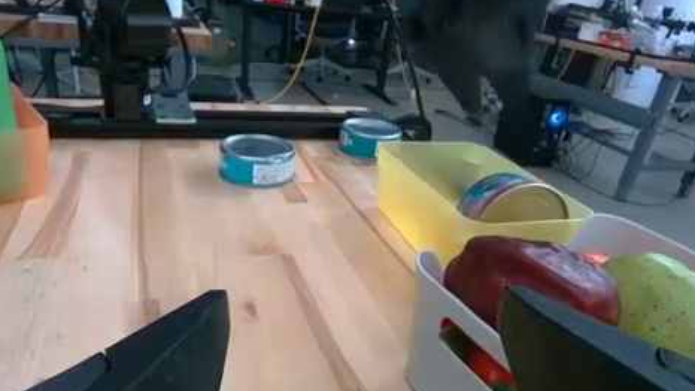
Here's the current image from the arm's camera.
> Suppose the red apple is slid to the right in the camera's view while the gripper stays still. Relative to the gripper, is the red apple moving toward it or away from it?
away from it
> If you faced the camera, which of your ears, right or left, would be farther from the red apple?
right
